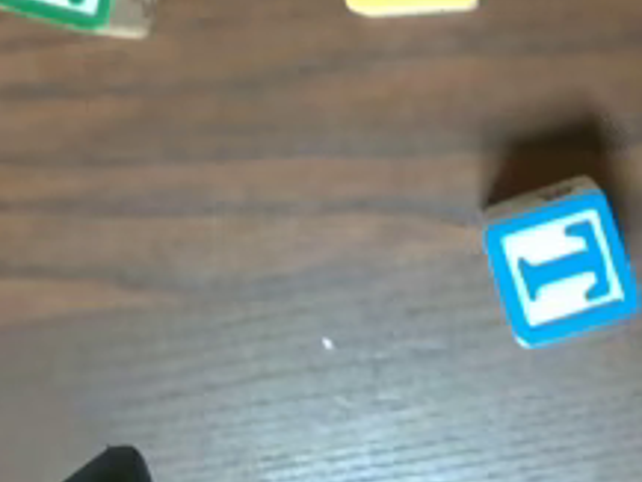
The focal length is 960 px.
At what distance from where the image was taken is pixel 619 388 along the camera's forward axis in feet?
0.818

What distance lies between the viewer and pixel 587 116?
23.9 cm

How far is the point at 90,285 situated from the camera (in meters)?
0.269

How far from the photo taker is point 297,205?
0.256 m

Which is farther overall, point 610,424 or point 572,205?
point 610,424

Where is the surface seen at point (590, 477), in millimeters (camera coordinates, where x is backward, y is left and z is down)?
(-255, -73, 64)

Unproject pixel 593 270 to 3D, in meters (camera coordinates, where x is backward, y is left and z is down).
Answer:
(-0.215, -0.062, 0.007)

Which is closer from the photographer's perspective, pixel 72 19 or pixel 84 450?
pixel 72 19

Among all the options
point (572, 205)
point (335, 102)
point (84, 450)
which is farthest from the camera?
point (84, 450)

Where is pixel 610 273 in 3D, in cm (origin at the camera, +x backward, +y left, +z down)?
(-21.4, -6.6, 0.8)

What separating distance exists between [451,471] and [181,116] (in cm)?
11.8

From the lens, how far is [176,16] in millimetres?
252

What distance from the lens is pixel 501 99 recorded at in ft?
0.793

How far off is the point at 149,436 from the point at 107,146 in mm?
79

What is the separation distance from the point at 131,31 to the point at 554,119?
10.8 centimetres

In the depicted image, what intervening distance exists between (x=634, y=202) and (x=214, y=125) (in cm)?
11.1

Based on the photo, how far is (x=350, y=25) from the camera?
245 millimetres

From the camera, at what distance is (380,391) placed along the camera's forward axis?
0.855 ft

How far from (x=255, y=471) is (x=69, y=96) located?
0.364 feet

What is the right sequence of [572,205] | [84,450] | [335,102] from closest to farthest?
[572,205] → [335,102] → [84,450]

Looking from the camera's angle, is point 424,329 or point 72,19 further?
point 424,329

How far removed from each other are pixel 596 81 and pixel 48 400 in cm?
16.9

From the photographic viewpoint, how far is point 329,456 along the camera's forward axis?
0.266 m
